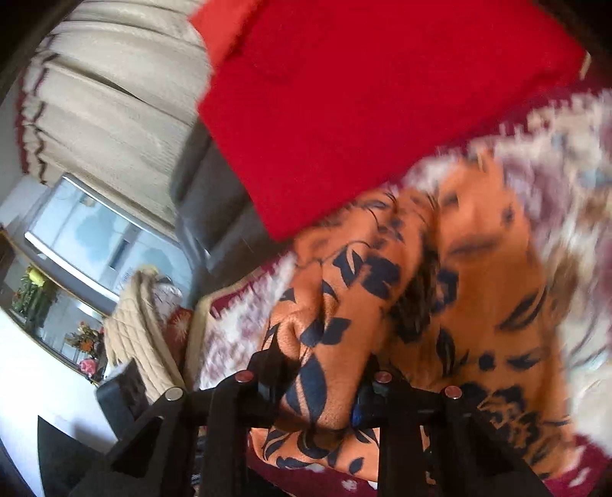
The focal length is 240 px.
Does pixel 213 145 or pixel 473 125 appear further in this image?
pixel 213 145

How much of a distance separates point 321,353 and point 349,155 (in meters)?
0.40

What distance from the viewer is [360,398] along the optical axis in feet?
0.25

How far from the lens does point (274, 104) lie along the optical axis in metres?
0.42

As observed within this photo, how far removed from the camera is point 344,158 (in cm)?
40.1

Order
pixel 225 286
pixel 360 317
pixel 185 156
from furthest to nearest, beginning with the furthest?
pixel 225 286
pixel 185 156
pixel 360 317

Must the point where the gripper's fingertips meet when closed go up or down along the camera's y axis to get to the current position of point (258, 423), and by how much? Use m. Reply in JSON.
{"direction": "down", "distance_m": 0.020}

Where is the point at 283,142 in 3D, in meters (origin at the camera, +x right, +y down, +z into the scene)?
(-0.056, -0.269, 0.453)

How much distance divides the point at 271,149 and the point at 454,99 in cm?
38.8

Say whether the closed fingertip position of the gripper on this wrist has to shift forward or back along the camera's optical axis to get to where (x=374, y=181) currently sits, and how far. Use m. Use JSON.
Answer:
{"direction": "forward", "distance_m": 0.263}

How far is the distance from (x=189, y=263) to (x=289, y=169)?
2.932 feet

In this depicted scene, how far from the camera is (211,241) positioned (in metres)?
0.86

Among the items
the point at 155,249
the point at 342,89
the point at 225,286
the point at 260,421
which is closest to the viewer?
the point at 260,421

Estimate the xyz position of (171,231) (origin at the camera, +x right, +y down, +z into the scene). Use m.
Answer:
(-0.819, -0.219, 1.211)

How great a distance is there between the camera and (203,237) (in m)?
0.87

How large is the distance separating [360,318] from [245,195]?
0.61 metres

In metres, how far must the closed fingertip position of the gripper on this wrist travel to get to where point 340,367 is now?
0.05

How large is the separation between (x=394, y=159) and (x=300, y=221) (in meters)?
0.25

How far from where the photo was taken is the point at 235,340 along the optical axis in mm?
550

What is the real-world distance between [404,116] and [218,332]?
75.4cm

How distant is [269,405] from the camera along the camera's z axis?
7.5cm

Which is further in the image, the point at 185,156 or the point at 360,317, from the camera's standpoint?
the point at 185,156

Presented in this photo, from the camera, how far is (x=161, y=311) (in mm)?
716

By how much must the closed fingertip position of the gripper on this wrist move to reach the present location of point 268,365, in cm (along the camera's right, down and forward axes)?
(-1.8, 0.4, -3.9)

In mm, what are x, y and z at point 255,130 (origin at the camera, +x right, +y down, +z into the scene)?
(-128, -323, 473)

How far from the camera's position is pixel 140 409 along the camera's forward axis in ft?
0.47

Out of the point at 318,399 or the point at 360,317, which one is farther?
the point at 360,317
